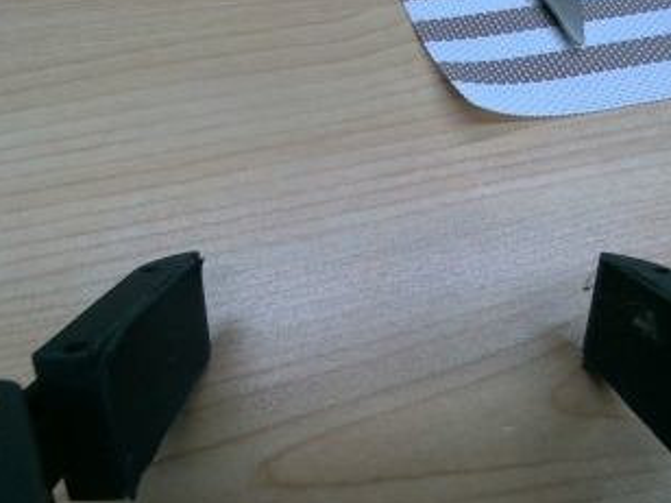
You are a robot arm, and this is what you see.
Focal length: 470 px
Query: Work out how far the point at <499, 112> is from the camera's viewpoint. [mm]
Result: 128 mm.
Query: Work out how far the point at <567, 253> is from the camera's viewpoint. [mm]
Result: 112 mm.
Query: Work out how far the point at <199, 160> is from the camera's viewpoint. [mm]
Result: 126 mm.
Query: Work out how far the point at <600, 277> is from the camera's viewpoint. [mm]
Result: 83 mm.
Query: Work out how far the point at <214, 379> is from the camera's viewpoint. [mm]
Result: 99 mm.
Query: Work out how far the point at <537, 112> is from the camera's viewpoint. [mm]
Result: 131 mm.
